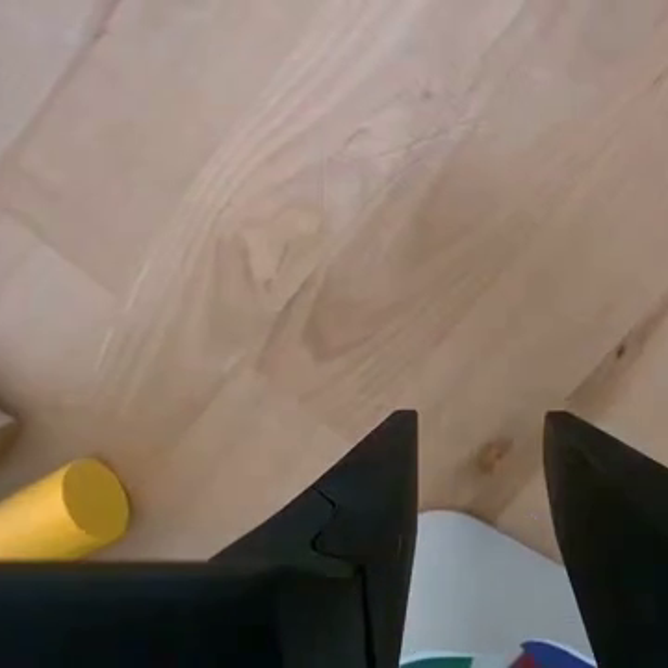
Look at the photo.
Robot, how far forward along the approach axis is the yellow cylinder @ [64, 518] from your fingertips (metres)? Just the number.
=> 0.060
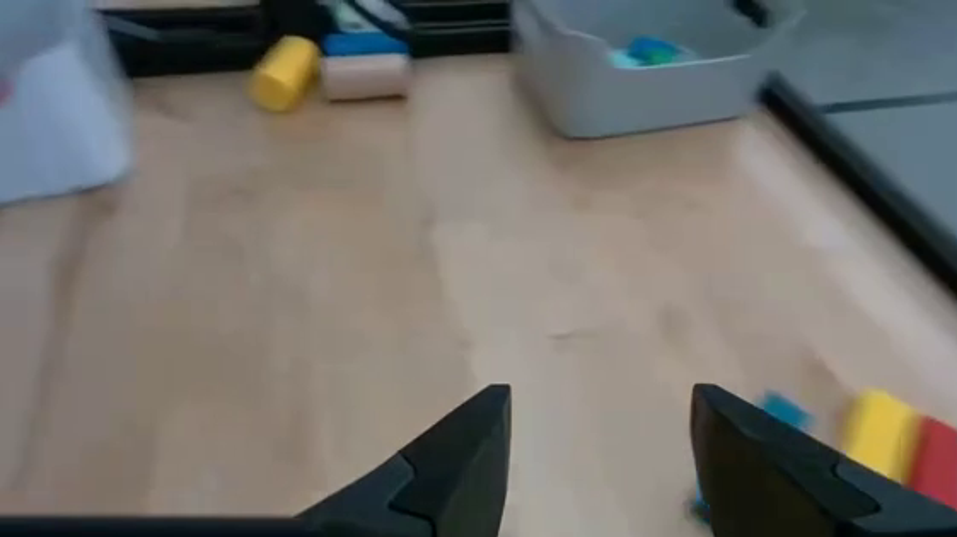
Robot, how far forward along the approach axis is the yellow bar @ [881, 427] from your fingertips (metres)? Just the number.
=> 0.130
